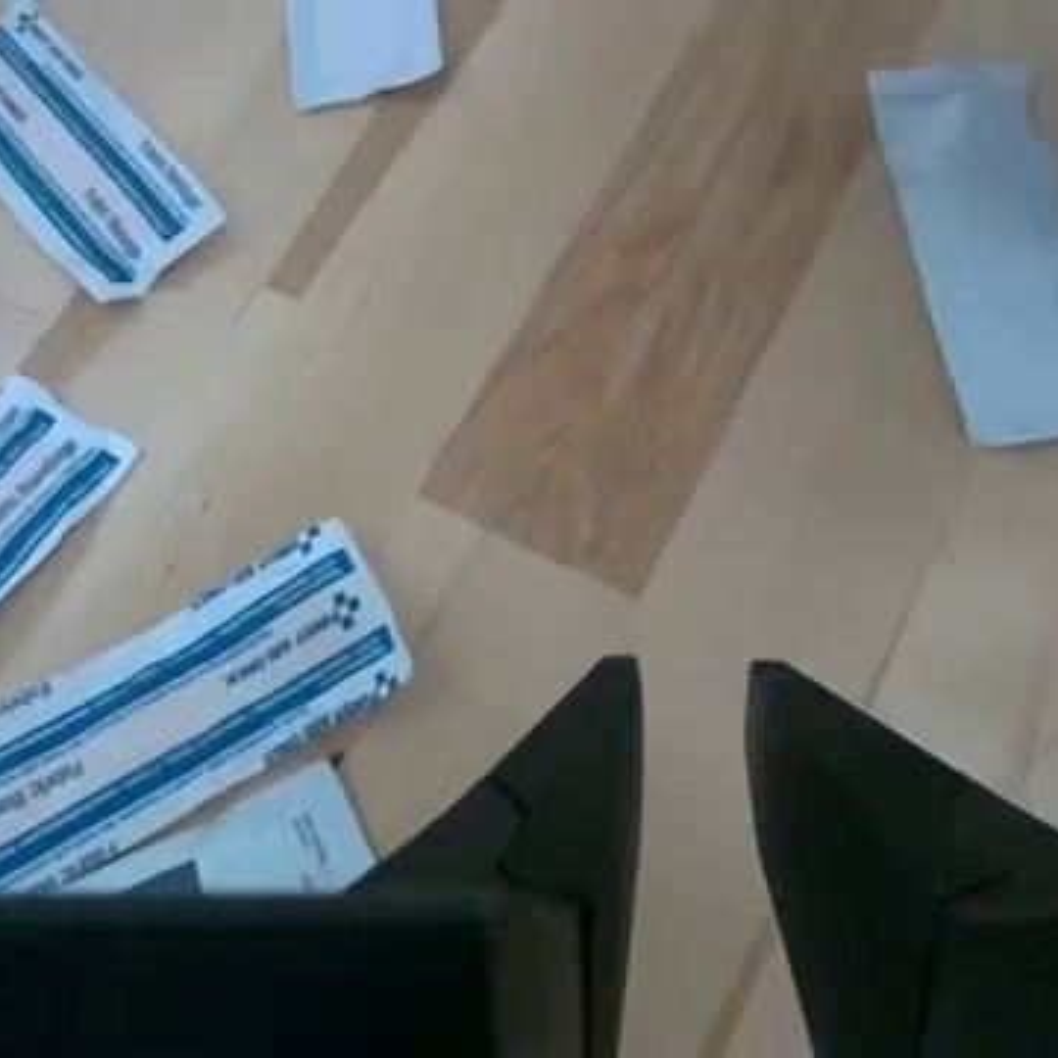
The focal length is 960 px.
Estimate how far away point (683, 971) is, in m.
0.147
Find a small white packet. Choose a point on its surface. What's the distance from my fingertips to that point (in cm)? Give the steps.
Where the fingertips would meet: at (693, 696), depth ≈ 10.9 cm
Small white packet: at (95, 186), depth ≈ 20.5 cm
Ahead = object depth − fingertip depth = 20.5 − 10.9 = 9.6 cm
Right of the fingertips ≈ -11.9 cm
Down from the fingertips ≈ -9.3 cm
Total distance = √(ahead² + right² + down²) = √(9.6² + (-11.9)² + (-9.3)²) = 17.9 cm
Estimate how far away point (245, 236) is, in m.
0.199
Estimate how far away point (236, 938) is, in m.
0.035
